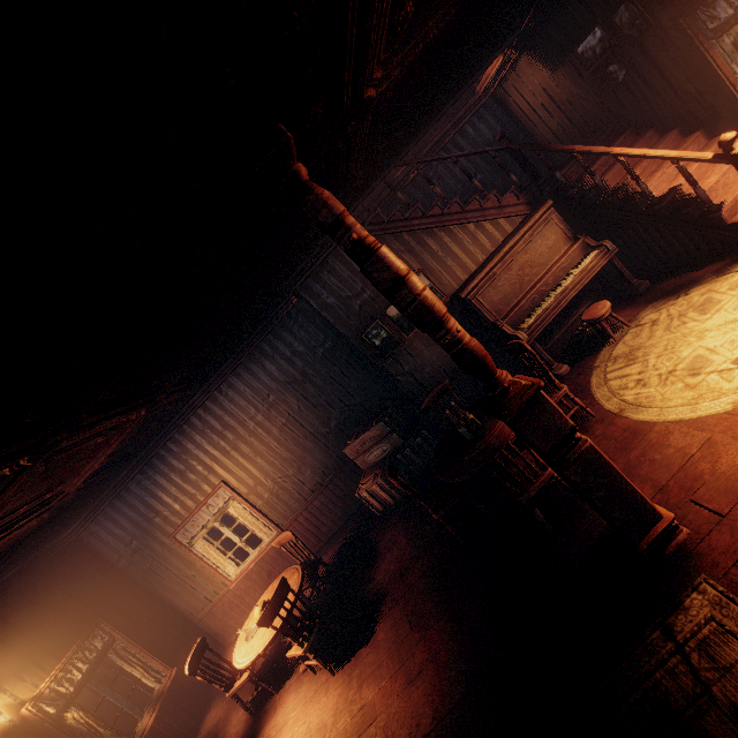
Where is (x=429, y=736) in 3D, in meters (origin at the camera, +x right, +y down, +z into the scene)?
(0.51, 3.08, 3.09)

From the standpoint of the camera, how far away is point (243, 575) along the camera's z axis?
762cm

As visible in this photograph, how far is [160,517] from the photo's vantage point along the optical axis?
24.2ft

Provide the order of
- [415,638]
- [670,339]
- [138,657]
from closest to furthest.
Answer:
[415,638] < [670,339] < [138,657]

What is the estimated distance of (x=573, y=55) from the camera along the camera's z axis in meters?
5.46

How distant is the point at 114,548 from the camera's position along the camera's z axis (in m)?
7.34

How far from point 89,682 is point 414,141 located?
957cm

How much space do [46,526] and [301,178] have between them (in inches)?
246

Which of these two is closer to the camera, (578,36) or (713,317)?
(713,317)

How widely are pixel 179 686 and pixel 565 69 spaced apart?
12.0m

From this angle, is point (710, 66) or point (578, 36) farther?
point (578, 36)

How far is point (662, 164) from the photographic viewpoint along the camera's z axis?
5.14 m

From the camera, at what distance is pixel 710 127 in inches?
195

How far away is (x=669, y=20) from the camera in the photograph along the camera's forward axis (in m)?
4.40

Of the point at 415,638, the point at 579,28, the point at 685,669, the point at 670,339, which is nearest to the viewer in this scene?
the point at 685,669

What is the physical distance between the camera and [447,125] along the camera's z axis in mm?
7074

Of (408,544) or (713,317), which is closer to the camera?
(713,317)

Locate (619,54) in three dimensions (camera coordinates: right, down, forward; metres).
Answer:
(3.44, -4.31, 5.06)

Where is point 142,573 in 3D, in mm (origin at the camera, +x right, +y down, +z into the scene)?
(-4577, 4134, 7453)

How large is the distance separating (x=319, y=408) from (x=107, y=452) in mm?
3579

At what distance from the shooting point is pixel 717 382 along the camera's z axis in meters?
3.38

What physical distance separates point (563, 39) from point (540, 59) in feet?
1.67

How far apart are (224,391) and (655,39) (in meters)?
8.33
